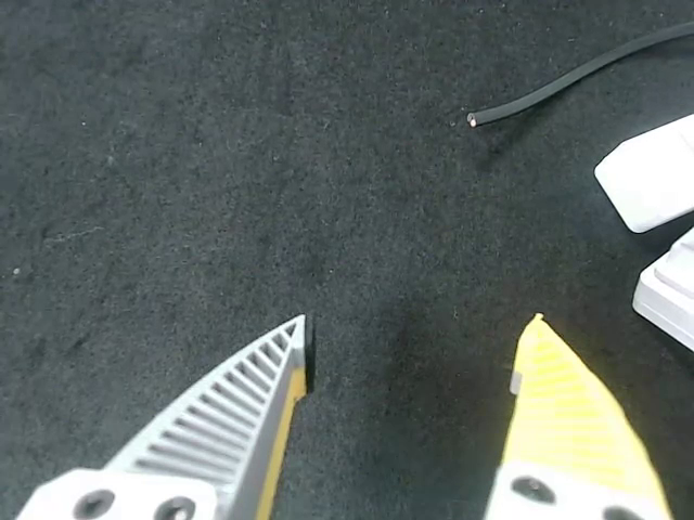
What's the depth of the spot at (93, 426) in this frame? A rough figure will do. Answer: 16 cm
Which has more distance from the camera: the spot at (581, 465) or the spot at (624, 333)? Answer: The spot at (624, 333)
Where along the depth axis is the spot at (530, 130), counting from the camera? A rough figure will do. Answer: 18 cm
